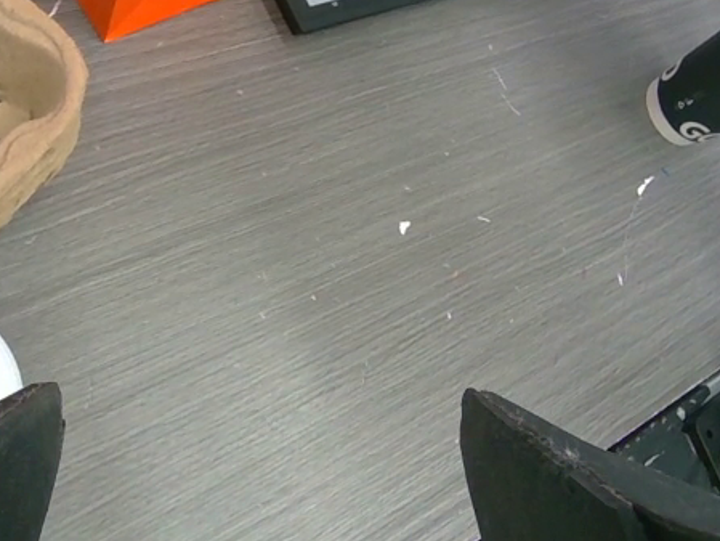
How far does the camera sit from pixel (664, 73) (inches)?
23.8 inches
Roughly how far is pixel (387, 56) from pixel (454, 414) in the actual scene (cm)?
24.0 centimetres
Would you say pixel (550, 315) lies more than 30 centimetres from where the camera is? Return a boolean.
true
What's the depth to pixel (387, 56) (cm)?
48.1 centimetres
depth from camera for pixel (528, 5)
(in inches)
22.2 inches
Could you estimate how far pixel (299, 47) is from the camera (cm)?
44.7 centimetres
